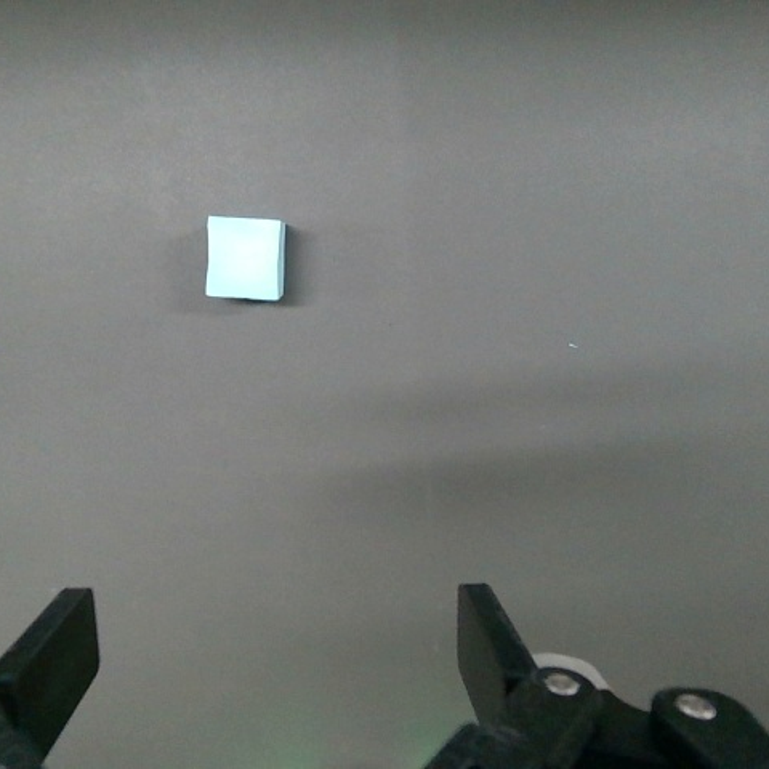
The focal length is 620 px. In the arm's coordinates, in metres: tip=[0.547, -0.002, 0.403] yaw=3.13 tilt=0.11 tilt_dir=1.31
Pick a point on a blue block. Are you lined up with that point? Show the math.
Blue block: at (244, 247)
Going straight down, the gripper lands at: (319, 374)
Offset right in the picture ≈ -0.055 m
Offset up in the picture ≈ 0.111 m
Picture right, in the arm's axes = (cos(yaw), sin(yaw)) = (cos(3.13), sin(3.13)) = (-1.000, 0.012)
Picture up, in the arm's axes = (-sin(yaw), cos(yaw)) = (-0.012, -1.000)
Move = offset right × picture right + offset up × picture up = -0.055 × (-1.000, 0.012) + 0.111 × (-0.012, -1.000) = (0.054, -0.112) m
Goal = tip + move = (0.547, -0.002) + (0.054, -0.112) = (0.601, -0.114) m
Distance to move = √(0.054² + (-0.112)²) = 0.124 m
Lined up (within 0.02 m)? 0.124 ≥ 0.02, so no
